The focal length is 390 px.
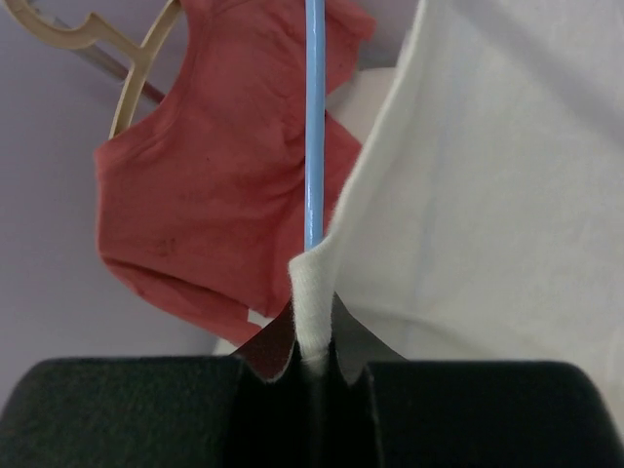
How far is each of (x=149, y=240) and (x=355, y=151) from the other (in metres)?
0.350

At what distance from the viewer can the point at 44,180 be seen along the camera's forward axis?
0.471 metres

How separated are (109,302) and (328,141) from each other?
43.1 cm

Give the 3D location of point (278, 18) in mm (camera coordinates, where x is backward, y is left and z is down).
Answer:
(-495, 54, -289)

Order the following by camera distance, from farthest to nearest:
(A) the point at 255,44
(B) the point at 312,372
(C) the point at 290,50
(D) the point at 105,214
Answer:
(C) the point at 290,50 → (A) the point at 255,44 → (D) the point at 105,214 → (B) the point at 312,372

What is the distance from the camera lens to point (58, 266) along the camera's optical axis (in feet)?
1.655

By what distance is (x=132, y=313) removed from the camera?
1.982 feet

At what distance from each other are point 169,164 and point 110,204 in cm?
7.6

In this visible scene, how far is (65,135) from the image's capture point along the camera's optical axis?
478 mm

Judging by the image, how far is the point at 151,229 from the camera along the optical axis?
0.422 metres

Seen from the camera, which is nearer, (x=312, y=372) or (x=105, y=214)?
(x=312, y=372)

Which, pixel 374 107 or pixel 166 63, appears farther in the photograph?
pixel 374 107

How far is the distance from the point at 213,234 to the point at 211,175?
0.267 ft

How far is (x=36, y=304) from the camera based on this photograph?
494mm

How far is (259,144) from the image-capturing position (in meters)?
0.533

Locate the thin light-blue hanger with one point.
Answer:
(313, 127)

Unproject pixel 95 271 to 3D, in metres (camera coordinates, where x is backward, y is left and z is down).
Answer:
(-0.544, 0.321, 0.045)

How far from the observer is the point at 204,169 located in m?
0.458
